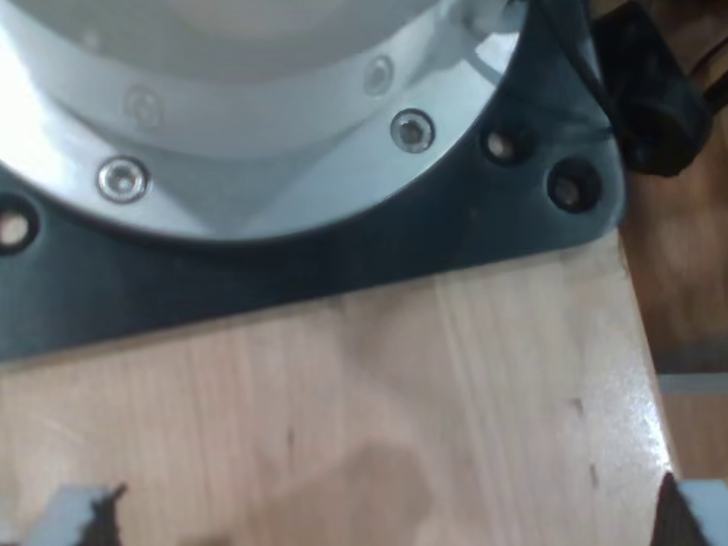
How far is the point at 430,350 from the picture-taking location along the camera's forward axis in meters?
0.189

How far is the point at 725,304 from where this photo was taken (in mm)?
1048

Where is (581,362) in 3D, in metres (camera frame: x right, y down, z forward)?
(0.046, 0.019, 0.194)

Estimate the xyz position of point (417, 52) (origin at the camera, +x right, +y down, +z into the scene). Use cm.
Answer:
(0.6, -2.6, 10.9)

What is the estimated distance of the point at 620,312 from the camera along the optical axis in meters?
0.196

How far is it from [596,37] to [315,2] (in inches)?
5.18

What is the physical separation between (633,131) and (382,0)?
0.120 m

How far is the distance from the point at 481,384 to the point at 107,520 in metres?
0.087

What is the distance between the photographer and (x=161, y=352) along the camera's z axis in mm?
182

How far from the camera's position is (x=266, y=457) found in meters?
0.182

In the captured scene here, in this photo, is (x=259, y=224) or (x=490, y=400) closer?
(x=259, y=224)

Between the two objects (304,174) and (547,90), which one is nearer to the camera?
(304,174)

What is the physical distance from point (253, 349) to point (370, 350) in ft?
0.076

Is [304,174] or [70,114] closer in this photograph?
[70,114]

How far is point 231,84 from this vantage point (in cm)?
10.1

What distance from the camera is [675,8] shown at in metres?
1.087

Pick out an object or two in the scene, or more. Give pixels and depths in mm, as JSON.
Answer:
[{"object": "desk", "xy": [424, 399], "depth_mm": 188}]

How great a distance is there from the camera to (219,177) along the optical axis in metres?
0.147
